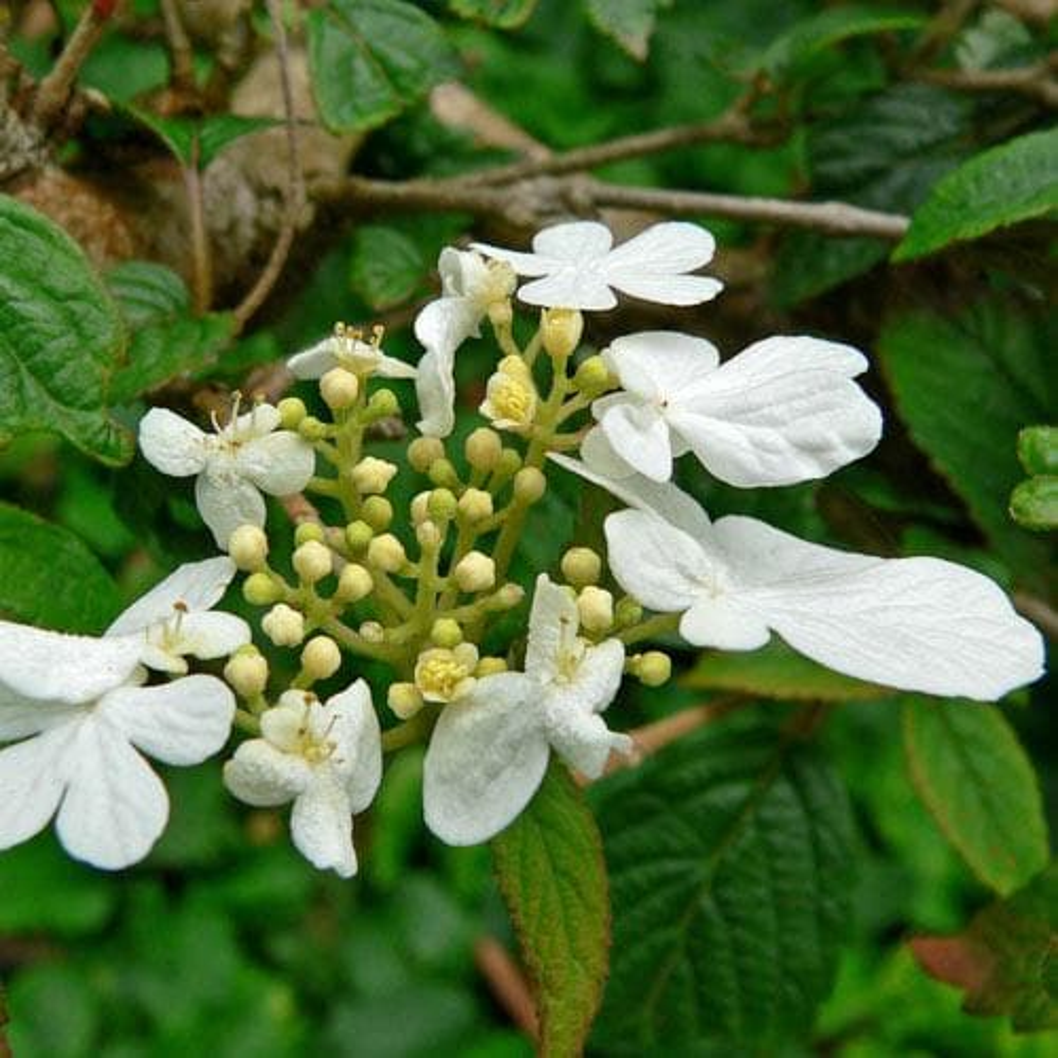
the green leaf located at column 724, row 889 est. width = 0.028 m
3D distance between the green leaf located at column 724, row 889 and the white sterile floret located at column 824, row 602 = 0.089 m
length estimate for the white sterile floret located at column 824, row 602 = 0.038 m
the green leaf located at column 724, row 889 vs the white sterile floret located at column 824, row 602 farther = the green leaf
